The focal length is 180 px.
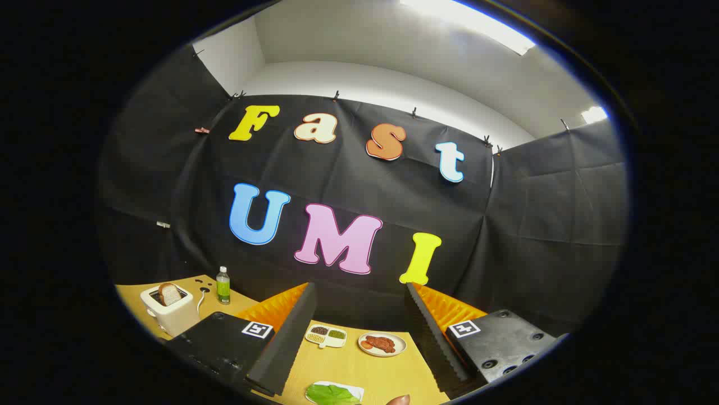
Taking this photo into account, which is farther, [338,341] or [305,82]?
[305,82]

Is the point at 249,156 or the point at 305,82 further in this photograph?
the point at 305,82

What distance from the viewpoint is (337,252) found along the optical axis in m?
0.790

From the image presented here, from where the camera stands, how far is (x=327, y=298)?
0.751 meters

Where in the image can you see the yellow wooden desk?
[365,365]

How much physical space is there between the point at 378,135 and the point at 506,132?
1.317 meters

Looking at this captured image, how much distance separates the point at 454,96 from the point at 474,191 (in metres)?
1.097

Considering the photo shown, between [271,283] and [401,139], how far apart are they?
106.9 cm

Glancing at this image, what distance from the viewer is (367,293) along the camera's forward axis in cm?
77.0

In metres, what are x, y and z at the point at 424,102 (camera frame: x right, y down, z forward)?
(0.458, -0.927, 1.116)

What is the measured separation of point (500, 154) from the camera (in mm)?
890

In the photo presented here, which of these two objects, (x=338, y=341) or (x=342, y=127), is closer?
(x=338, y=341)

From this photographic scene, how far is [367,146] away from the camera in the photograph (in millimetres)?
877

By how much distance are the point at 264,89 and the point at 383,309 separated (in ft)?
6.383

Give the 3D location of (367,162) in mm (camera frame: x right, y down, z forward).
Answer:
(16, -260, 864)

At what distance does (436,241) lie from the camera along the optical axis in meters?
0.837

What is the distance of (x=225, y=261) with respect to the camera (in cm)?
73.3

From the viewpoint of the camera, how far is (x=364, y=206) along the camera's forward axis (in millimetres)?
831
